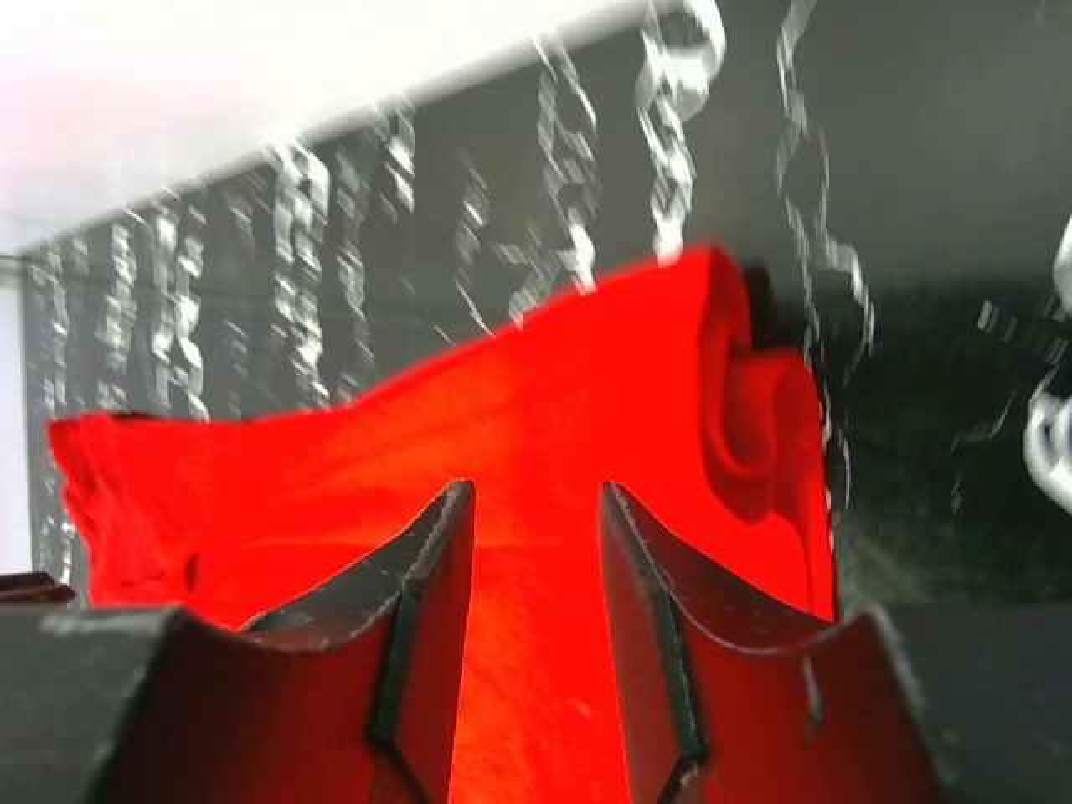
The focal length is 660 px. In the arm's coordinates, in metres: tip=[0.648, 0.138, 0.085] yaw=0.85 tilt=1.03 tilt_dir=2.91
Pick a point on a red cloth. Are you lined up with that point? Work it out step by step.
Red cloth: at (633, 384)
Spot straight below the gripper: (636, 476)
Offset right in the picture ≈ 0.000 m
Offset up in the picture ≈ 0.026 m
Picture right, in the arm's axes = (cos(yaw), sin(yaw)) = (cos(0.85), sin(0.85)) = (0.660, 0.751)
Picture up, in the arm's axes = (-sin(yaw), cos(yaw)) = (-0.751, 0.660)
Move = offset right × picture right + offset up × picture up = 0.000 × (0.660, 0.751) + 0.026 × (-0.751, 0.660) = (-0.020, 0.017) m
New position = tip + move = (0.648, 0.138) + (-0.020, 0.017) = (0.628, 0.155) m
Length of the move = √((-0.020)² + 0.017²) = 0.026 m
Lined up (within 0.02 m)? 0.026 ≥ 0.02, so no
